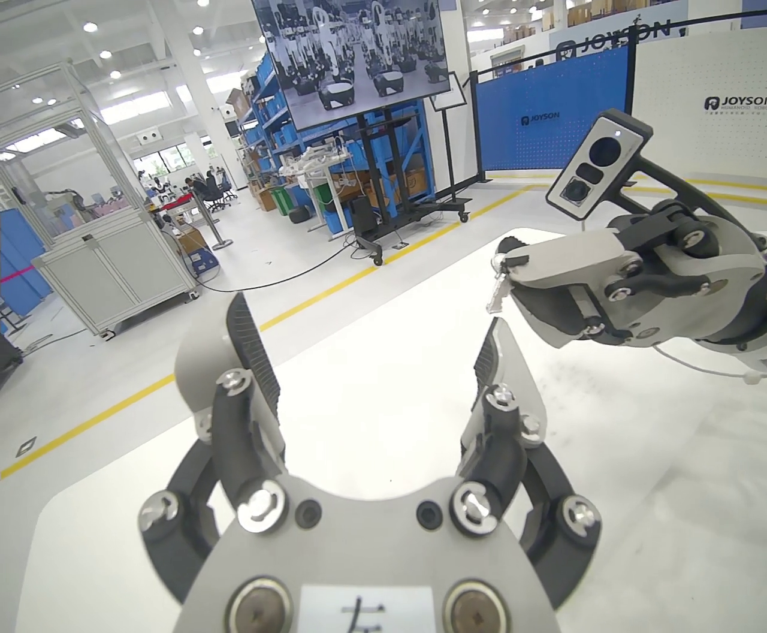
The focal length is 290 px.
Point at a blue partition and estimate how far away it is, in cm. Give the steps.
Position in the image: (551, 120)
Endpoints: (480, 134), (625, 100)
Apparent span = sqrt((625 - 480)^2 + (134 - 100)^2) = 149 px
True span: about 131.7 cm
Distance = focal length * true span / apparent span = 290 * 131.7 / 149 = 256.3 cm
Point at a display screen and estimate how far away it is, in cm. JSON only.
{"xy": [354, 54], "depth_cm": 183.6}
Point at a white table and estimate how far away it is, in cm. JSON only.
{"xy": [390, 384], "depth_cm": 38.4}
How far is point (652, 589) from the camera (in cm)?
17.3
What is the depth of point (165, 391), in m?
1.670
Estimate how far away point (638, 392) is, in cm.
28.8
